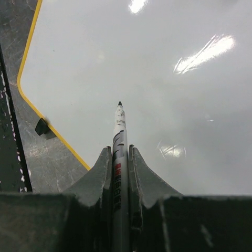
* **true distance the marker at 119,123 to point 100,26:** 11.6 cm.
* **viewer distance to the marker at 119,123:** 16.1 cm.
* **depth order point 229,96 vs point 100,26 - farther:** Point 100,26.
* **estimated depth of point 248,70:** 16.9 cm.
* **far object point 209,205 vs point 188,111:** Point 188,111.
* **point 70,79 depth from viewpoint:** 26.3 cm.
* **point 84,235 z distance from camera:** 4.2 cm.
